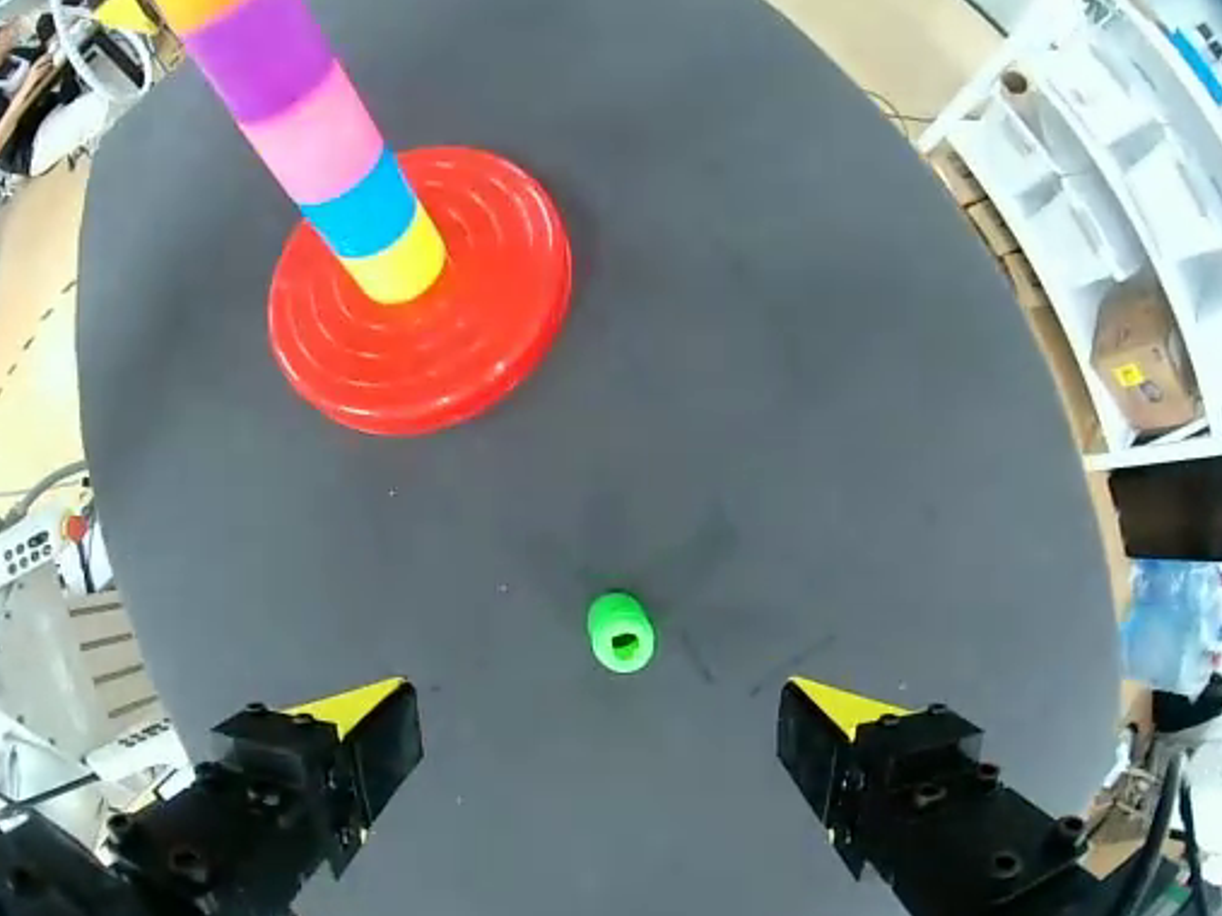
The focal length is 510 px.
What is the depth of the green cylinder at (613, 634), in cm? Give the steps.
Actual size ≈ 2.5 cm
Opposite edges: (589, 642), (651, 622)
Size in pixels = √((651 - 589)² + (642 - 622)²) = 65 px
Distance = focal length × actual size / size in pixels = 510 × 2.5 / 65 = 19.6 cm
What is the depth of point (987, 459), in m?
0.267
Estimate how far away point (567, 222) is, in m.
0.252
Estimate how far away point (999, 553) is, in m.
0.266
